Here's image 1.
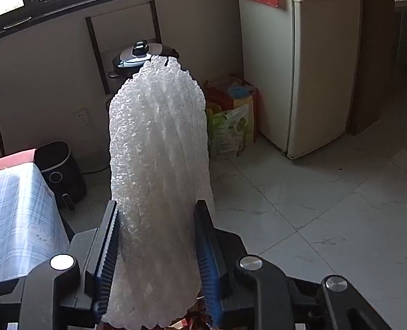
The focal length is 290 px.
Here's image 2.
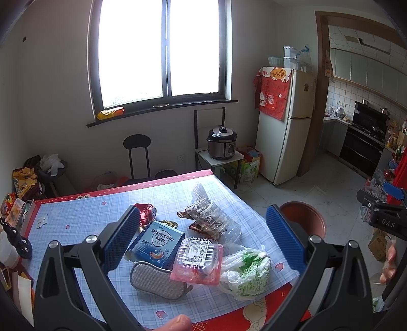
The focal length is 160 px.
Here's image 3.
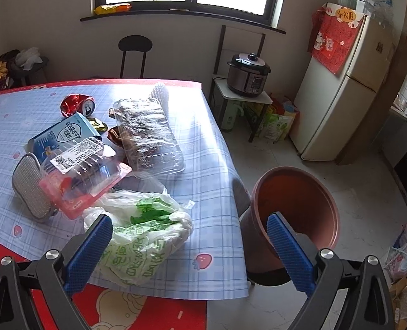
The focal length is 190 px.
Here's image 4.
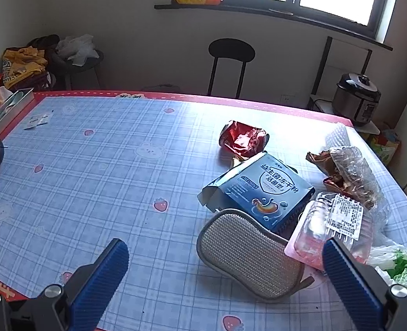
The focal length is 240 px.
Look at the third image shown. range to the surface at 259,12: 4 feet.
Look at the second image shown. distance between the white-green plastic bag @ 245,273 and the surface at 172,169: 5 feet.
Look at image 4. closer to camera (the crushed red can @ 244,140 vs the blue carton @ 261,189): The blue carton.
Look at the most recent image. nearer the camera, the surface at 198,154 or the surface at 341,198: The surface at 341,198.
